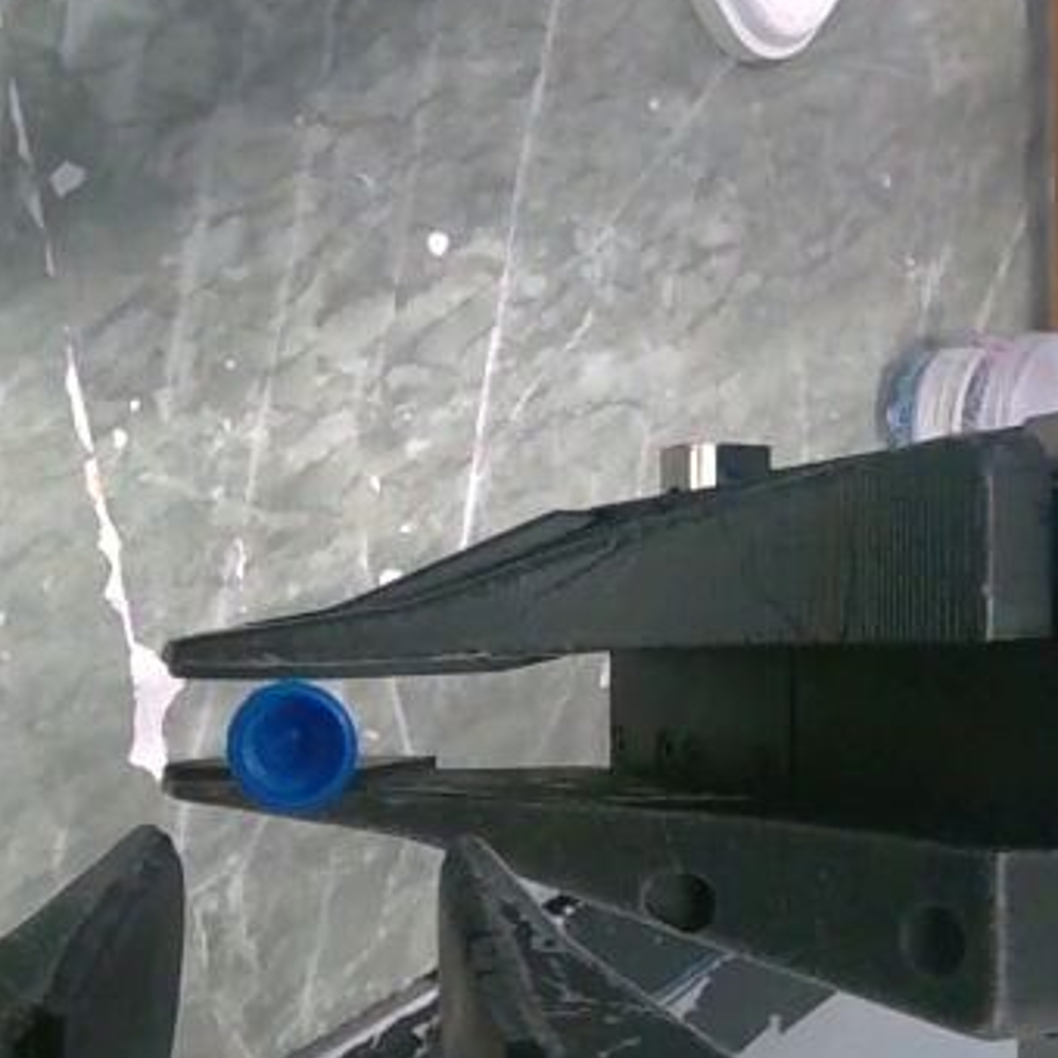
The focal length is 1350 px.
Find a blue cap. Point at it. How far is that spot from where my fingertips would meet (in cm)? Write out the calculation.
Where the fingertips would meet: at (308, 842), depth ≈ 14.9 cm
Blue cap: at (290, 745), depth ≈ 14.0 cm
Forward = object depth − fingertip depth = 14.0 − 14.9 = -0.9 cm
Right of the fingertips ≈ -0.1 cm
Down from the fingertips ≈ -1.1 cm
Distance = √(forward² + right² + down²) = √((-0.9)² + (-0.1)² + (-1.1)²) = 1.4 cm
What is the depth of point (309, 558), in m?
0.37
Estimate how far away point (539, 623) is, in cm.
17.7
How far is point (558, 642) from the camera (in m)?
0.18
